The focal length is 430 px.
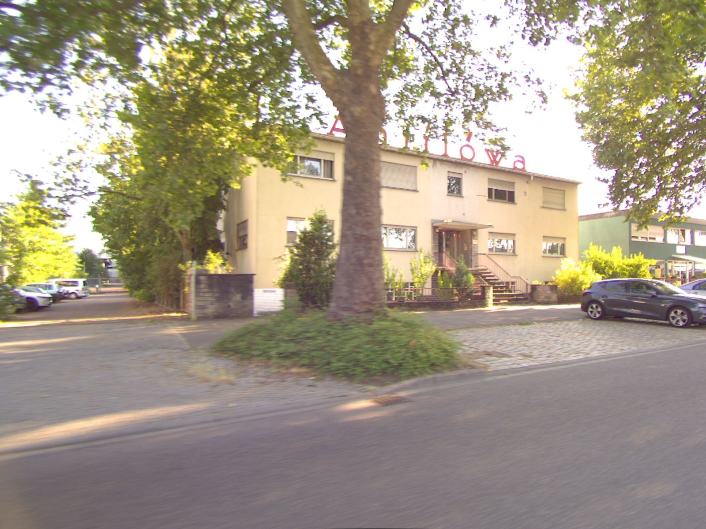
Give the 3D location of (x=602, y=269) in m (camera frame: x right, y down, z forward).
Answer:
(15.17, 0.27, 25.53)

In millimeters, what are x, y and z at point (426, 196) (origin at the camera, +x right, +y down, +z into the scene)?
(4121, -3696, 24291)

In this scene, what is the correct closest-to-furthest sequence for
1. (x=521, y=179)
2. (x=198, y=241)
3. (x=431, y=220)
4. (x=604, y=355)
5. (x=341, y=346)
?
1. (x=341, y=346)
2. (x=604, y=355)
3. (x=198, y=241)
4. (x=431, y=220)
5. (x=521, y=179)

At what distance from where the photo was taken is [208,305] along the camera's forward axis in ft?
46.1

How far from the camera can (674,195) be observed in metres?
20.4

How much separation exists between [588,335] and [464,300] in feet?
26.2

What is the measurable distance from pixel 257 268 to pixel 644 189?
19849 millimetres

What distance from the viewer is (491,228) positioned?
87.0 feet

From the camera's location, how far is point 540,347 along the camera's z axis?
9.34m

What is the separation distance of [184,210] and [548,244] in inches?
1109

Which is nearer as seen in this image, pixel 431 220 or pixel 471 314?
pixel 471 314

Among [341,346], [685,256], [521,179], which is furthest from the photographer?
[685,256]

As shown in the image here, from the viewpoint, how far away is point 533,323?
13.5 m

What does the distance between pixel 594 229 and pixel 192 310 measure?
33298mm

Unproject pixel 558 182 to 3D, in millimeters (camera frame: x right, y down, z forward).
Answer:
(14422, -5546, 29688)

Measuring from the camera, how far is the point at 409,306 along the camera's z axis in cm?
1762

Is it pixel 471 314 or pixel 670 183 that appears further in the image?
pixel 670 183

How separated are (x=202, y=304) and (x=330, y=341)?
25.7ft

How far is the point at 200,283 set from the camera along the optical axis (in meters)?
14.0

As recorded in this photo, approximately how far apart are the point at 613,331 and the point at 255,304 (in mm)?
11036

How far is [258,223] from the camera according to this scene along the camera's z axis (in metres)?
19.9

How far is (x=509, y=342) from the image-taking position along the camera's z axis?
9.77m

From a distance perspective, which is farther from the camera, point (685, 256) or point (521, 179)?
point (685, 256)
